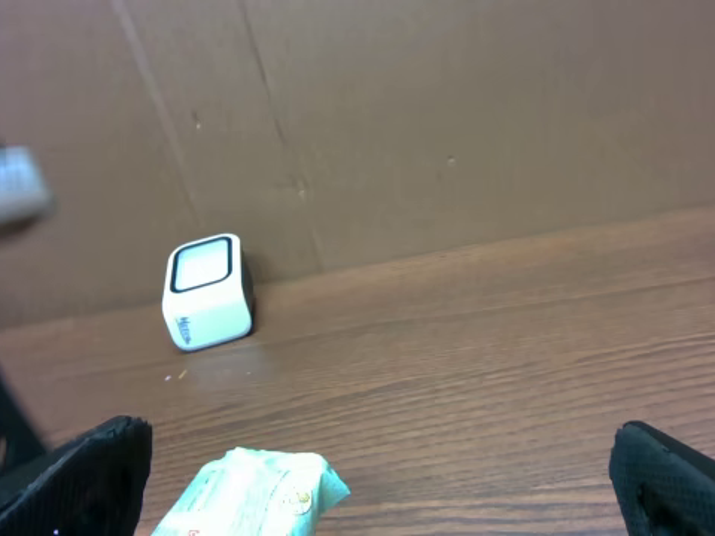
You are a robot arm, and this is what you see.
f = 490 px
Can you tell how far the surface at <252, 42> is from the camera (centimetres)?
54.7 centimetres
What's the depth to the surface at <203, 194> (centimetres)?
63.8 centimetres
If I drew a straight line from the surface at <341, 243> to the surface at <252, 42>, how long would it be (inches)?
10.2 inches
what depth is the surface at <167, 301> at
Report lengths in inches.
21.1 inches
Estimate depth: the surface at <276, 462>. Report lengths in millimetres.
199 millimetres
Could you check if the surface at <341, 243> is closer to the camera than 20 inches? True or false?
false
